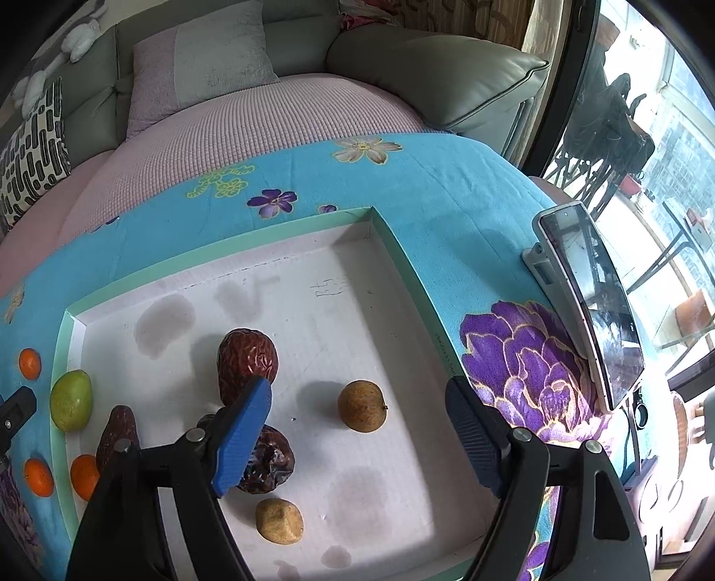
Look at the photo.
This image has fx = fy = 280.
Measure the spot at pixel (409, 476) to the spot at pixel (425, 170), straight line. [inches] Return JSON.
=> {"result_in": 11.0}
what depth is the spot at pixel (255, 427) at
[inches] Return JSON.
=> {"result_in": 3.6}
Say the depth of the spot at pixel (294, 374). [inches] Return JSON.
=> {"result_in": 6.0}
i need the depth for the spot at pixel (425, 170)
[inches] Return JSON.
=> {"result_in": 10.3}
